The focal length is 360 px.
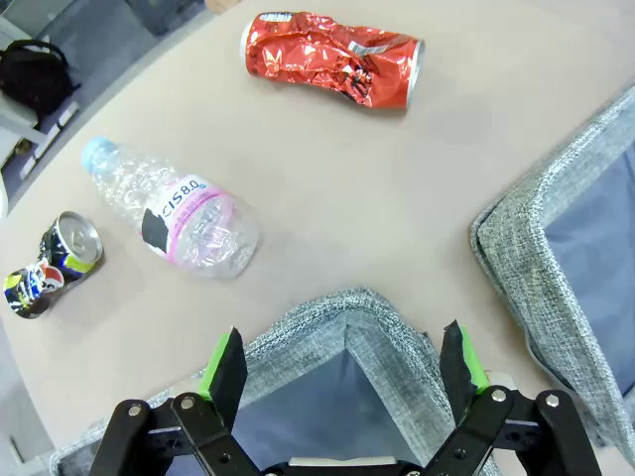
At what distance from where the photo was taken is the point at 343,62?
8.70 inches

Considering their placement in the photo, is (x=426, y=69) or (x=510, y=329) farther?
(x=426, y=69)

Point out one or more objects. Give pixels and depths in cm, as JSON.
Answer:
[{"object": "bare table", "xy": [396, 188], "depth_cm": 24.2}]

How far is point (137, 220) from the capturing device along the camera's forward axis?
8.91 inches

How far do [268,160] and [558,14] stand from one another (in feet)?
1.000

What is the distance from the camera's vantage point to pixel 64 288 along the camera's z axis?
28.0cm

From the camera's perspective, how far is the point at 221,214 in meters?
0.219

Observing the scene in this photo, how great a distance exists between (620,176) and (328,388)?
274 millimetres

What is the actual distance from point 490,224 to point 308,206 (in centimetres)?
12.3

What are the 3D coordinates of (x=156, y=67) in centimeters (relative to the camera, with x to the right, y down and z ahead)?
(-15.8, -16.8, 29.0)

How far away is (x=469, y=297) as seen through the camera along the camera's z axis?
8.90 inches

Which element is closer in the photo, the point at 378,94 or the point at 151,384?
the point at 378,94

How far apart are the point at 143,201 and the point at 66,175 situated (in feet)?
0.520

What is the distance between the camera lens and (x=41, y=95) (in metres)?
1.366

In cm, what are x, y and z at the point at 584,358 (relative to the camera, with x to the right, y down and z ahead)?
(12.9, 5.6, 13.6)

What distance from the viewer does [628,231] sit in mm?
202

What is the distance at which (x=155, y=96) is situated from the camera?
0.285 m

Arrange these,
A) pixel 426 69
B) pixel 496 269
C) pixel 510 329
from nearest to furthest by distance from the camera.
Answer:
pixel 496 269, pixel 510 329, pixel 426 69
